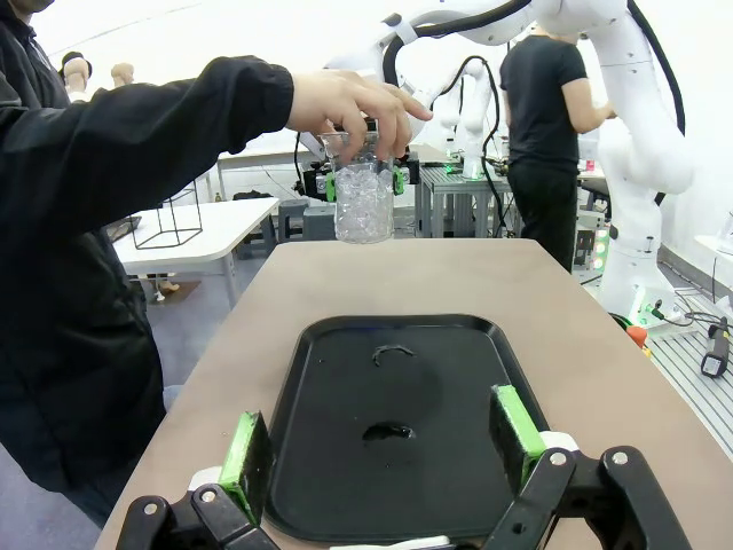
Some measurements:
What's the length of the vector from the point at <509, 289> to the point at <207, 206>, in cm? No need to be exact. 104 centimetres.
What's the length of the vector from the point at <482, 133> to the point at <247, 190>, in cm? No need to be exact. 225 centimetres.
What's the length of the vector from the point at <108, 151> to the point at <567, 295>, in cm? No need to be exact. 67 centimetres.
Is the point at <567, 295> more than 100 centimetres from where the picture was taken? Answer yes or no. No.
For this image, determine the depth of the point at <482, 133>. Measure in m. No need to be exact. 2.34 metres.
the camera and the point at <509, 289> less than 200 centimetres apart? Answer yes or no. Yes.
